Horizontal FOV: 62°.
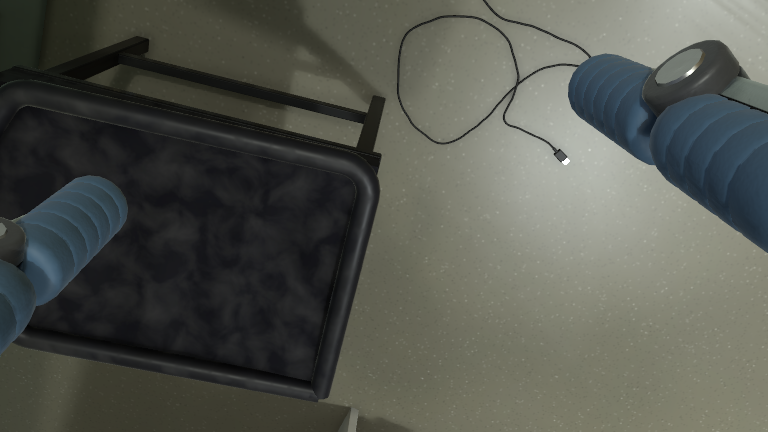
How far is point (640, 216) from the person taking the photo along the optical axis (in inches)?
48.69

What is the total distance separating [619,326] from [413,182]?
53.9cm

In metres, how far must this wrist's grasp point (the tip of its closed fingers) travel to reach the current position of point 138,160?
0.741

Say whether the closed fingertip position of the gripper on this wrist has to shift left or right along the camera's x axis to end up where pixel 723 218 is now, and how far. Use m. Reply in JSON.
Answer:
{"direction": "right", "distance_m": 0.049}

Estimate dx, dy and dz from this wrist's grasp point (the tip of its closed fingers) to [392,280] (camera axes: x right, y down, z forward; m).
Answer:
(0.020, 0.119, 1.162)

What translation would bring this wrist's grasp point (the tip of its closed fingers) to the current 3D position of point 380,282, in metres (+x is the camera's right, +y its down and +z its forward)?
(-0.005, 0.123, 1.166)

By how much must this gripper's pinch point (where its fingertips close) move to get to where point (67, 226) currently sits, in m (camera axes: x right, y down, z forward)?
(-0.063, -0.013, -0.036)

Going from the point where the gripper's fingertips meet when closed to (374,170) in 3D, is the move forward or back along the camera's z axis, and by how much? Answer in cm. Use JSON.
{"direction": "forward", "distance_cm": 64.3}

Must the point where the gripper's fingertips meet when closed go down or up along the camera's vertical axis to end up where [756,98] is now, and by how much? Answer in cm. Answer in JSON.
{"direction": "up", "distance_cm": 3.3}

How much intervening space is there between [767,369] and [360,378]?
0.876 meters

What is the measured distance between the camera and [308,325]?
92.1 cm

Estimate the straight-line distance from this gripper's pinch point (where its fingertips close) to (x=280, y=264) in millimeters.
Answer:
744

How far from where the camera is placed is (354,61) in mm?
1148

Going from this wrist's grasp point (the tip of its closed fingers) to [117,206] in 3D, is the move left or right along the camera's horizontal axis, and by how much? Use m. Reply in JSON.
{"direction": "left", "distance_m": 0.061}

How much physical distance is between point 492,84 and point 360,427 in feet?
2.785

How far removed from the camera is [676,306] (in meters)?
1.313

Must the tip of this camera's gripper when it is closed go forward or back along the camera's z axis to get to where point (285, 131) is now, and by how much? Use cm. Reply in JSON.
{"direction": "forward", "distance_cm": 67.3}

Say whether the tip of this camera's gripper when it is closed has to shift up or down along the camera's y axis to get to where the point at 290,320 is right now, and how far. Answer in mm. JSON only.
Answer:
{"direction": "down", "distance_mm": 136}

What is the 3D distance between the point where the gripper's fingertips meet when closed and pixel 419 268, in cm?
115.3

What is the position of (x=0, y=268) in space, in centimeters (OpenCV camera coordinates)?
(-6.6, 0.9, 11.1)
